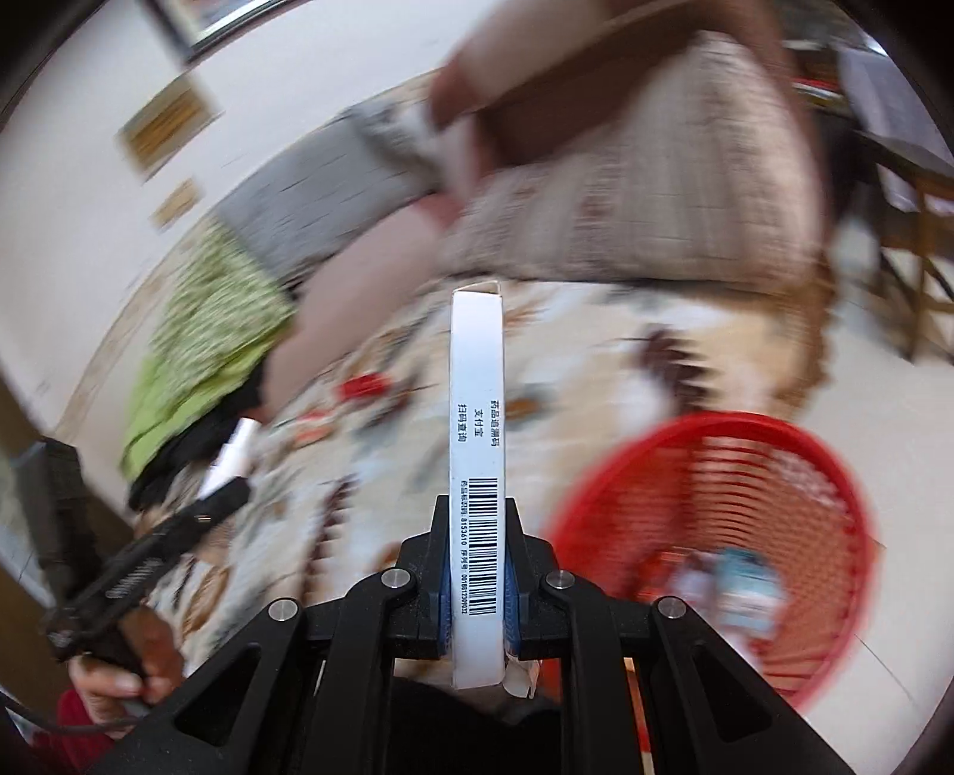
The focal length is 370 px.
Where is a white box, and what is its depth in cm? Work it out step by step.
Position in the image: (475, 310)
Endpoints: (450, 485), (504, 485)
Span in pixels = 504 − 450 = 54 px
Physical span ≈ 1.4 cm
Depth = focal length × physical span / span in pixels = 370 × 1.4 / 54 = 9.6 cm
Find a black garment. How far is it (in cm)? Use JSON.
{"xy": [200, 442], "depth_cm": 71.4}
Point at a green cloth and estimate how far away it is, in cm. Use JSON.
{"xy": [226, 313], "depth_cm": 73.3}
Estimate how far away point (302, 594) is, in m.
0.31
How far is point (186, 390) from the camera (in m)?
0.72
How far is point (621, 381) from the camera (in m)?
0.30
